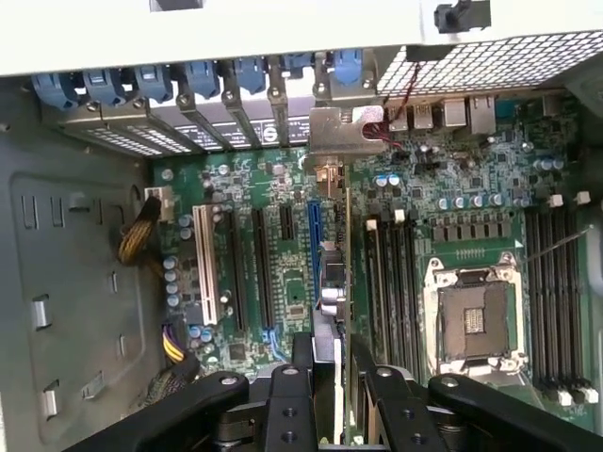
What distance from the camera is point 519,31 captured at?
12.5 centimetres

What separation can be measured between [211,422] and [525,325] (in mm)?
273

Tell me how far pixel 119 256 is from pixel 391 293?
18.9cm

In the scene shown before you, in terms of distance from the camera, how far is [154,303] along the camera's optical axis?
0.879 ft

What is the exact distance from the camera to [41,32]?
0.12 m

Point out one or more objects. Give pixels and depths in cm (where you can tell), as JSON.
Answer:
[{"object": "gpu", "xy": [335, 268]}, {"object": "processor socket", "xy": [471, 320], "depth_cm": 28.1}]

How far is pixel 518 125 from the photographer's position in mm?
276

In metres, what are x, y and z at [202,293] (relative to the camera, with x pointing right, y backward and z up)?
(-0.070, -0.264, -0.045)

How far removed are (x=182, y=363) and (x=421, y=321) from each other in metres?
0.17

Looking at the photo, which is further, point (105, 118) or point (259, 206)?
point (259, 206)

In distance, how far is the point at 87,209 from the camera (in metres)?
0.20

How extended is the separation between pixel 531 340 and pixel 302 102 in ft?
0.83

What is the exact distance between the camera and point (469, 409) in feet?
0.30

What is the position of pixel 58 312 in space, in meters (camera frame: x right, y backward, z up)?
(-0.110, -0.167, -0.037)

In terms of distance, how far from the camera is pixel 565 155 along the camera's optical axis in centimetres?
27.8

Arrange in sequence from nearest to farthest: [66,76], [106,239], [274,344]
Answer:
1. [66,76]
2. [106,239]
3. [274,344]

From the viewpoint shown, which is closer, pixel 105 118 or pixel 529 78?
pixel 105 118

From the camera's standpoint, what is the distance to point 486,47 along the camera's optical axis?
164mm
